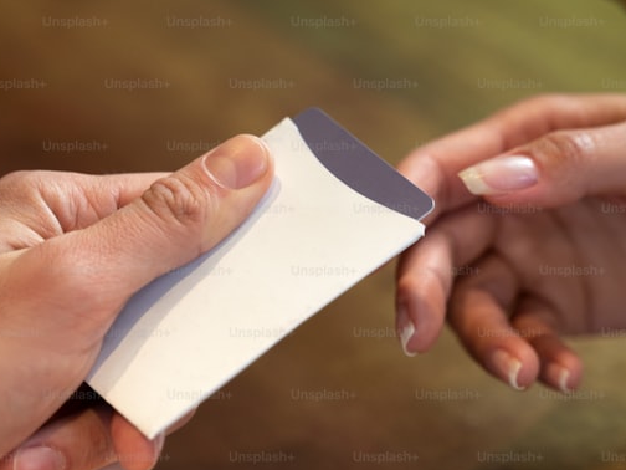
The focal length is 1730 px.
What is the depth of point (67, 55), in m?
0.64
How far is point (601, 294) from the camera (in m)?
0.53
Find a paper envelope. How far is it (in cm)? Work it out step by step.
Position in the image: (258, 272)
Edges: (114, 407), (383, 161)
Apparent size = sqrt((383 - 114)^2 + (407 - 161)^2) = 365 px
Real size: about 9.3 cm
Depth = focal length * real size / apparent size = 1730 * 9.3 / 365 = 44.1 cm
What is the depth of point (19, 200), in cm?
46.1
